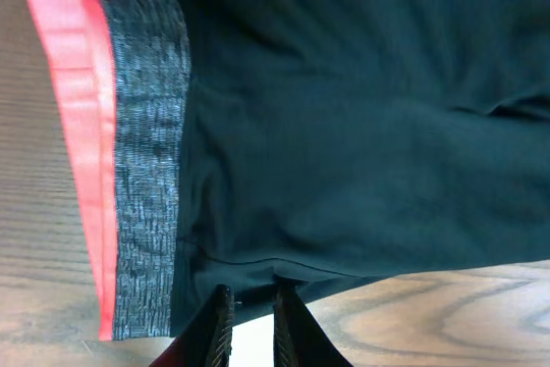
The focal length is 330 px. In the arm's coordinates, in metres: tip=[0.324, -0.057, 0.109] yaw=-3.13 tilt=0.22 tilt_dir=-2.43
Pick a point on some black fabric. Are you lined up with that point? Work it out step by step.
Black fabric: at (376, 148)
Going straight down, the gripper lands at: (215, 180)
Offset right in the image ≈ 0.104 m
Offset up in the image ≈ 0.018 m
Image right, in the arm's axes = (cos(yaw), sin(yaw)) = (cos(-3.13), sin(-3.13)) = (-1.000, -0.012)
Image up, in the arm's axes = (-sin(yaw), cos(yaw)) = (0.012, -1.000)
Move = offset right × image right + offset up × image up = 0.104 × (-1.000, -0.012) + 0.018 × (0.012, -1.000) = (-0.104, -0.019) m
New position = tip + move = (0.324, -0.057) + (-0.104, -0.019) = (0.220, -0.076) m
Distance to move = √((-0.104)² + (-0.019)²) = 0.106 m
Lined up (within 0.02 m)? 0.106 ≥ 0.02, so no
